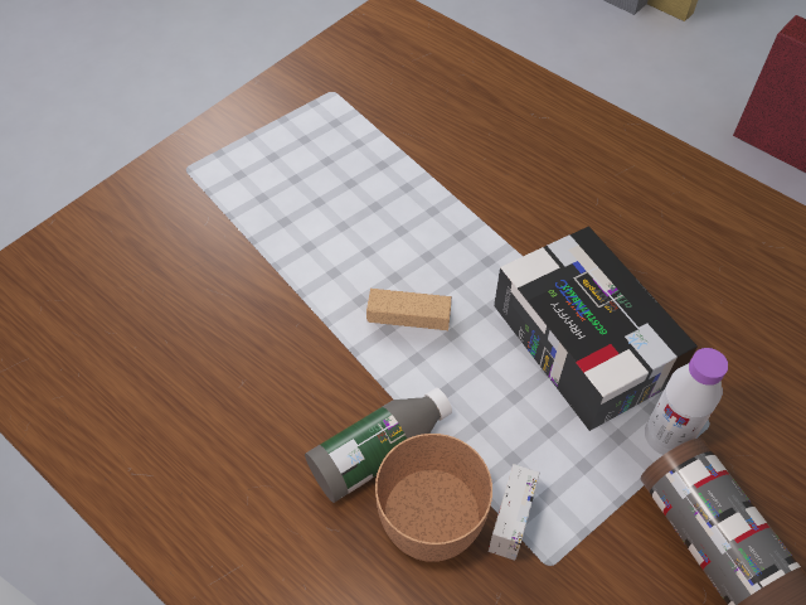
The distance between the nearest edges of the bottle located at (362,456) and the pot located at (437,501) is 0.6cm.
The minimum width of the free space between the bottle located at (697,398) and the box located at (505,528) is 12.9cm.
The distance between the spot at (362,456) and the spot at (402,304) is 19.5cm.
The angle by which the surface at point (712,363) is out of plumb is 90°.
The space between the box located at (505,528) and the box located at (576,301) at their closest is 8.9cm.
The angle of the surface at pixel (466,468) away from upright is 6°.
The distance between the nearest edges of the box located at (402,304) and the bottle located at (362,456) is 8.9cm.
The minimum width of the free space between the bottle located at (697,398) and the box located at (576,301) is 1.9cm.
